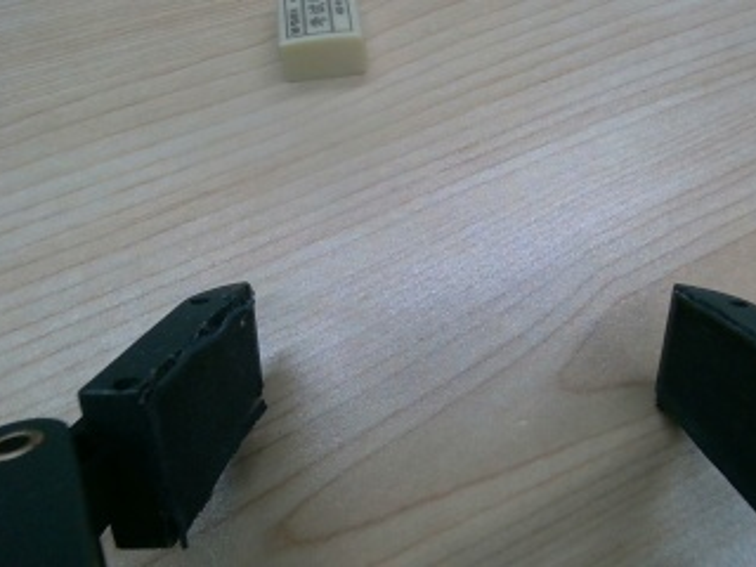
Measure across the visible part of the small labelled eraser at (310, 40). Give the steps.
Real size ≈ 2.2 cm
Edges: (279, 40), (362, 40)
Apparent size = 362 - 279 = 83 px
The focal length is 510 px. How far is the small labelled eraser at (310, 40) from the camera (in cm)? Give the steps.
Depth = focal length · real size / apparent size = 510 · 2.2 / 83 = 13.5 cm
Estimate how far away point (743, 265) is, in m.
0.116
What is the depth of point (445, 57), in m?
0.149
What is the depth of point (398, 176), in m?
0.128
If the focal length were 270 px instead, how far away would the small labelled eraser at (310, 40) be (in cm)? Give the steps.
Depth = focal length · real size / apparent size = 270 · 2.2 / 83 = 7.2 cm
